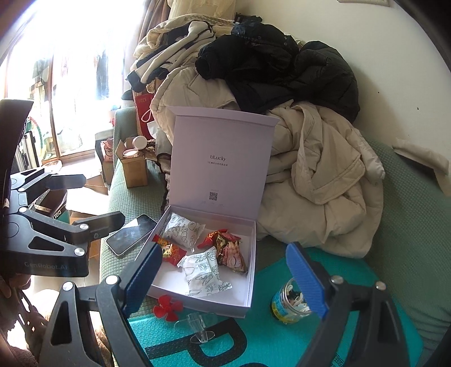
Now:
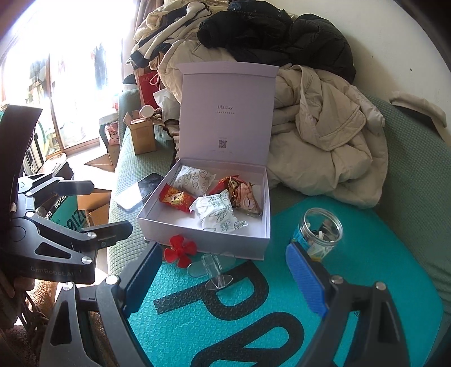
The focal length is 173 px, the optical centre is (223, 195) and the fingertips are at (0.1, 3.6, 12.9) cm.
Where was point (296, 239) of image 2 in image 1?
[276, 304]
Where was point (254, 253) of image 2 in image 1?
[236, 314]
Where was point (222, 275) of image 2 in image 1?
[205, 331]
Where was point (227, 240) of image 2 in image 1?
[211, 305]
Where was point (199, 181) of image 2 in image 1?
[188, 235]
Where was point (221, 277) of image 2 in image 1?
[204, 332]
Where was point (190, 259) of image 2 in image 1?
[177, 316]
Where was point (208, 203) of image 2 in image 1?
[195, 264]
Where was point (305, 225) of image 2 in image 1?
[285, 296]
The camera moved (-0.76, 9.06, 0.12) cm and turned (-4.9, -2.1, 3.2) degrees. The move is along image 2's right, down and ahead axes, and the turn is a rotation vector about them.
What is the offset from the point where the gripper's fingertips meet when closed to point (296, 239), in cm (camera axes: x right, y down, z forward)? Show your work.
In image 1: (276, 304)
Lens distortion: too large to triangulate
Depth by eye ≈ 25.8 cm
Right of the camera ≈ 11.9 cm
Down from the camera ≈ 7.1 cm
From the fingertips = (right, down, depth) - fingertips = (11.9, 7.1, 25.8) - (0.1, 3.6, 12.9) = (11.8, 3.5, 12.9) cm
If I closed now, would that point be between the fingertips? no
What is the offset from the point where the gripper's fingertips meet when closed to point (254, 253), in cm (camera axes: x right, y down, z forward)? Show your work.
In image 1: (236, 314)
Lens distortion: too large to triangulate
Depth by eye ≈ 26.9 cm
Right of the camera ≈ 5.1 cm
Down from the camera ≈ 9.5 cm
From the fingertips = (right, down, depth) - fingertips = (5.1, 9.5, 26.9) - (0.1, 3.6, 12.9) = (5.0, 5.9, 14.0) cm
If I closed now, would that point be between the fingertips? no
